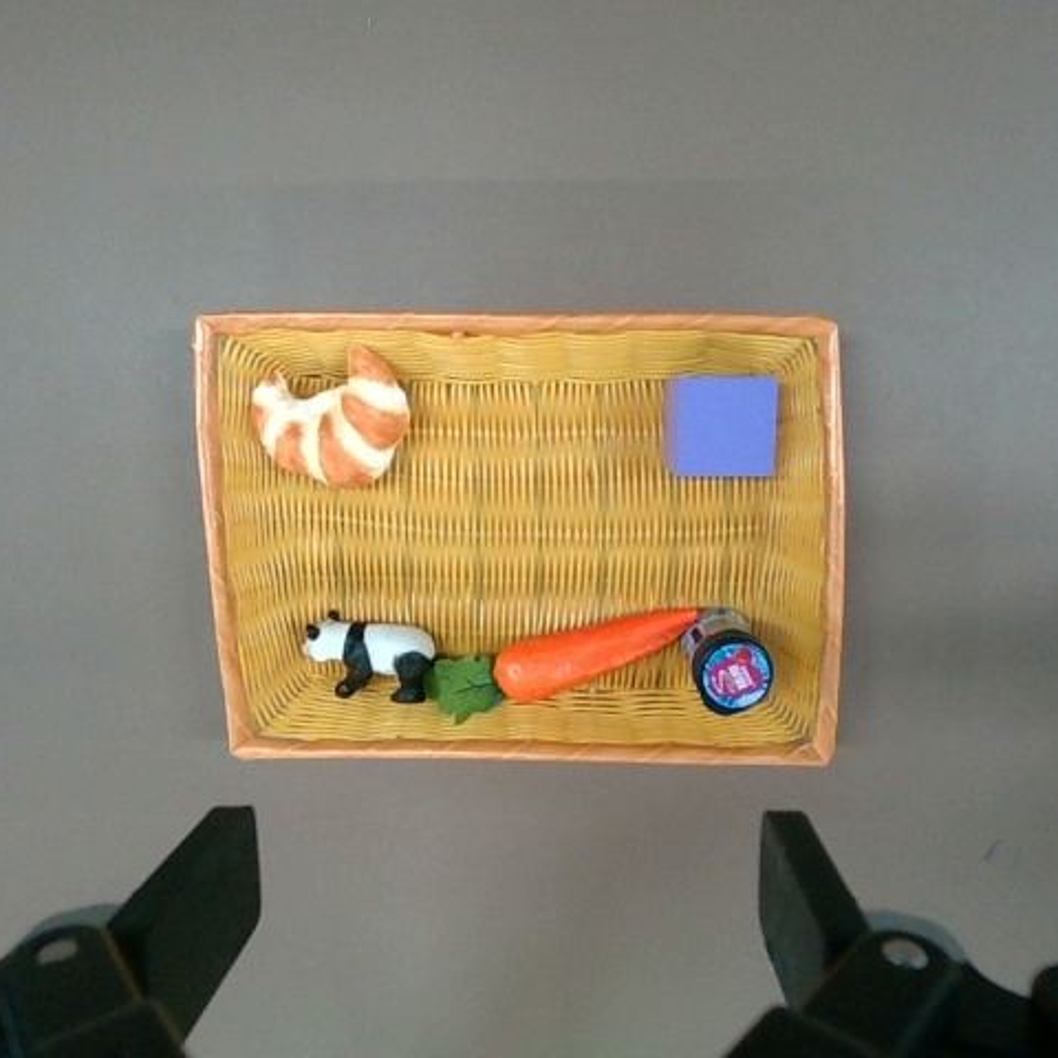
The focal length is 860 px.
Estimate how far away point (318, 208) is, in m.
0.571
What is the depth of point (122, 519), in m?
0.602
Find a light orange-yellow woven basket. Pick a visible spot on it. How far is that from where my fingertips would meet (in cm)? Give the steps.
Where the fingertips would meet: at (508, 861), depth ≈ 16.4 cm
Light orange-yellow woven basket: at (523, 331), depth ≈ 52.7 cm
Ahead = object depth − fingertip depth = 52.7 − 16.4 = 36.3 cm
Right of the fingertips ≈ -1.4 cm
Down from the fingertips ≈ -19.0 cm
Straight-line distance = √(ahead² + right² + down²) = √(36.3² + (-1.4)² + (-19.0)²) = 41.0 cm
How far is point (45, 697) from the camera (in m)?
0.621
